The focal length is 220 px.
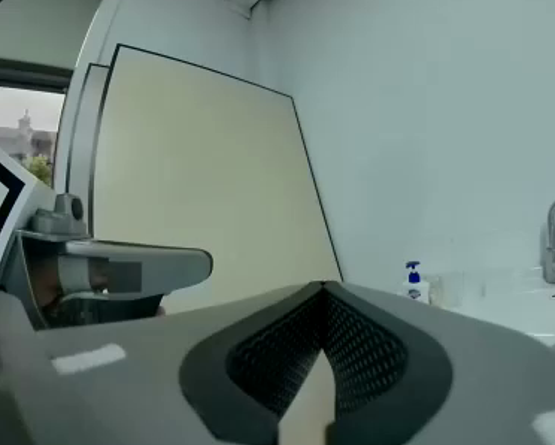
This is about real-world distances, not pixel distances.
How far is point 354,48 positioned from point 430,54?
0.388 meters

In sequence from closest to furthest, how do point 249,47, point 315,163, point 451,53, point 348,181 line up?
point 451,53
point 348,181
point 315,163
point 249,47

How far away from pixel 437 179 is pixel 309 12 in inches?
49.24

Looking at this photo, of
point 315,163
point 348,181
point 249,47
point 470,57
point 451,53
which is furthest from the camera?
point 249,47

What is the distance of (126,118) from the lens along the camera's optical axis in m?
0.714

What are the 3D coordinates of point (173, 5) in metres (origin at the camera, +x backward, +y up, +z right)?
(-1.023, 1.304, -0.757)

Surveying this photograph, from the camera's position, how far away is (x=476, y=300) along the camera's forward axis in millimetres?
512

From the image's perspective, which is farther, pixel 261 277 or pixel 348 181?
pixel 348 181

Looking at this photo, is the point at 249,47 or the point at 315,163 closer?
the point at 315,163

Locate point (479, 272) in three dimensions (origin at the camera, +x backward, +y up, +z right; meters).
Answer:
(-0.590, -0.209, 0.676)

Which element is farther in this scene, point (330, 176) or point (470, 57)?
point (330, 176)

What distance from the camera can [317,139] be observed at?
3.508ft

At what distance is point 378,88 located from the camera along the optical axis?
780 millimetres

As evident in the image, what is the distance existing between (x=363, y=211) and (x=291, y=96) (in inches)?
31.19

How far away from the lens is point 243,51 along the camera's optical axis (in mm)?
1265

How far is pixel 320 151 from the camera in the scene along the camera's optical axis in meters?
1.063

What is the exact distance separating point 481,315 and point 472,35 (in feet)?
3.185

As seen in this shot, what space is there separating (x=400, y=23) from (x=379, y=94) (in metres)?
0.358

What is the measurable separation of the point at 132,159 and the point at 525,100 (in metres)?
1.332

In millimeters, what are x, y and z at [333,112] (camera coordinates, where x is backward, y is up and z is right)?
(-974, 526, 256)

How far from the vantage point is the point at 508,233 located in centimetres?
50.2

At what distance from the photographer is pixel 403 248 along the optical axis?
80.5cm

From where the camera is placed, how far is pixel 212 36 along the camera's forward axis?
1.154 metres
